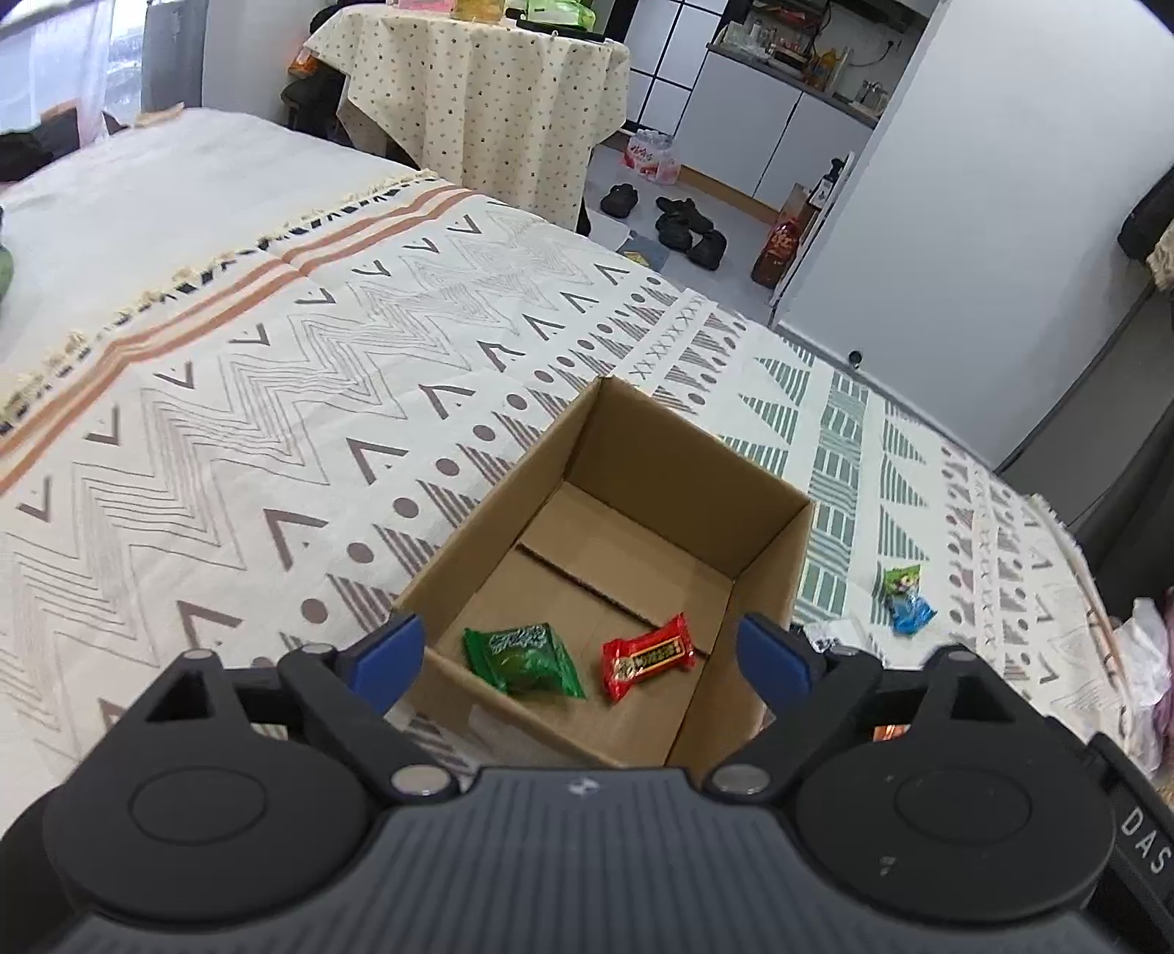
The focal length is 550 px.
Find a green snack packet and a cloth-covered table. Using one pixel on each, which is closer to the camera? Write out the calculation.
Green snack packet: at (523, 654), depth: about 25.5 cm
Cloth-covered table: at (483, 96), depth: about 68.1 cm
Depths: 25.5 < 68.1
Answer: green snack packet
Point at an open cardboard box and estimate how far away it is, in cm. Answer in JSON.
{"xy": [682, 439], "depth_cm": 32.2}
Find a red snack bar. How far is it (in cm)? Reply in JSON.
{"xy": [646, 654], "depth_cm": 29.3}
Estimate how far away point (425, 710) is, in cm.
23.6
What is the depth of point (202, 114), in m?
0.73
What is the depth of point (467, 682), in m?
0.19
